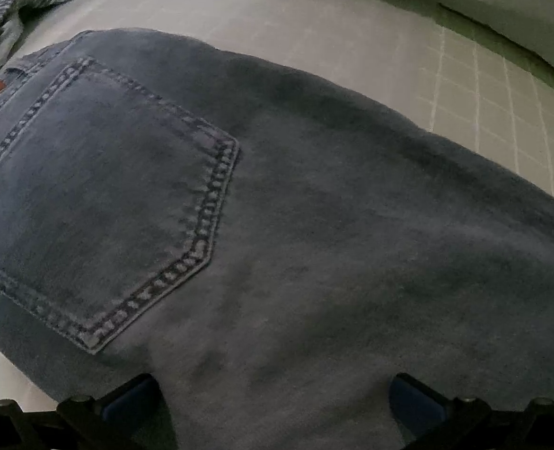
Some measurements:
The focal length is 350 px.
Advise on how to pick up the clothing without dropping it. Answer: Pinch a thick fold or seam firmly.
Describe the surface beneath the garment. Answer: A pale fabric surface with a stitched grid pattern
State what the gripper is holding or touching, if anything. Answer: The gripper's two fingertips appear to be pressing into the dark grey denim.
What's the distance between the spot seen at 511,92 and the big pocket seen at 85,196, in centimetres? Answer: 36.3
